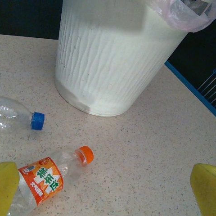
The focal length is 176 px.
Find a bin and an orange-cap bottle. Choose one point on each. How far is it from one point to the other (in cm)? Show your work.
Bin: pixel (106, 67), depth: about 30.3 cm
Orange-cap bottle: pixel (47, 177), depth: about 22.3 cm
Difference in the image plane: about 17.7 cm
Depth difference = 30.3 - 22.3 = 8.0 cm
Distance = sqrt(difference in the image plane^2 + depth difference^2) = sqrt(17.7^2 + 8.0^2) = 19.4 cm
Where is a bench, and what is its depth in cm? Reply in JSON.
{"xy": [160, 149], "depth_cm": 40.2}
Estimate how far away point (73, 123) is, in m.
0.369
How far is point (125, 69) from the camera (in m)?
0.303
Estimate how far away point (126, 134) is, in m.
0.398
